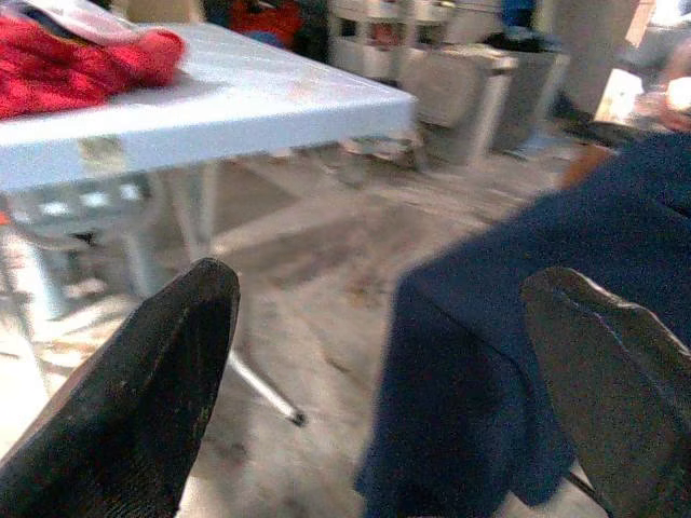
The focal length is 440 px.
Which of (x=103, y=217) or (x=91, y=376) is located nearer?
(x=91, y=376)

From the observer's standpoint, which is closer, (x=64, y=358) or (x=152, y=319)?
(x=152, y=319)

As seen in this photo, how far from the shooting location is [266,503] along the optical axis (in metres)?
0.827

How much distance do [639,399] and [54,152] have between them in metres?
0.406

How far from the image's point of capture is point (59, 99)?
386mm

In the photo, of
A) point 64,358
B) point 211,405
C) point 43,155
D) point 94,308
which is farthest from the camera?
point 94,308

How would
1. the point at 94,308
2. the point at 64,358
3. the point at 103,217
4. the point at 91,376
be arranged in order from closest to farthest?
the point at 91,376, the point at 103,217, the point at 64,358, the point at 94,308

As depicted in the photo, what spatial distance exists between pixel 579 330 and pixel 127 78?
48.9 centimetres

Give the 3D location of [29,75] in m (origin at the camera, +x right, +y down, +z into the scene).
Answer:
(-0.281, -0.161, 0.389)

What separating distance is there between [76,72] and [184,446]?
45.5 cm

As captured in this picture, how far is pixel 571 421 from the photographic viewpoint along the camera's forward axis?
0.084 meters

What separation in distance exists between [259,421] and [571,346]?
3.193ft

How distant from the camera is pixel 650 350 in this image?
0.065m

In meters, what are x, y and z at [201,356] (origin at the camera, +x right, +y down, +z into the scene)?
(-0.025, 0.018, 0.077)

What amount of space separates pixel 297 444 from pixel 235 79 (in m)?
0.713

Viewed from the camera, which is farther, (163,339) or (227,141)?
(227,141)

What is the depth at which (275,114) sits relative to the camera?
1.481 feet

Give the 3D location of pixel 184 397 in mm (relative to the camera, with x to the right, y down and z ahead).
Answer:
(-26, 23, 71)

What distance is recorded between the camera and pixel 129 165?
378 mm

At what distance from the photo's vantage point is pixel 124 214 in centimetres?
83.6

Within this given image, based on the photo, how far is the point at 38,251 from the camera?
1103 mm

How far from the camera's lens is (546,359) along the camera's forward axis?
0.092 m
